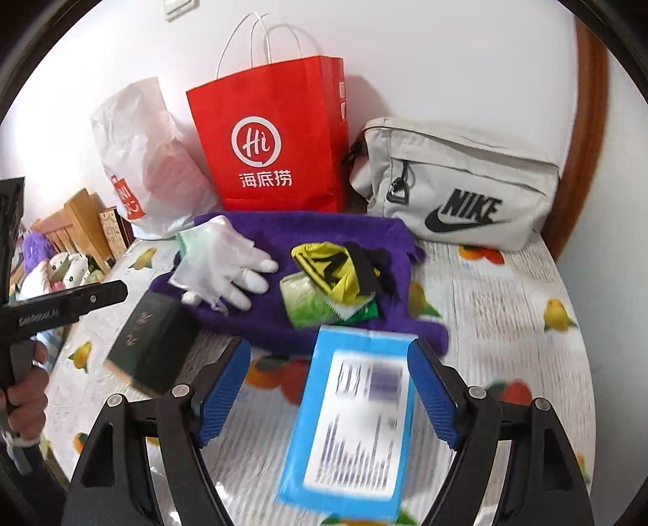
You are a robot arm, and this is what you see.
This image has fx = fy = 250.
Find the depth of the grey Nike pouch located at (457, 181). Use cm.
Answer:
29
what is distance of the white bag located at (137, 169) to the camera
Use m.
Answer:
0.30
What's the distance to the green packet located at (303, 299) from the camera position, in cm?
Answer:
28
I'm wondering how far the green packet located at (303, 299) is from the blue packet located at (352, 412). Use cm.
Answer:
15
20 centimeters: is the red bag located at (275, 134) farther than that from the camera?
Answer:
yes
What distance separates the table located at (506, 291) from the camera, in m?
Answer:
0.29
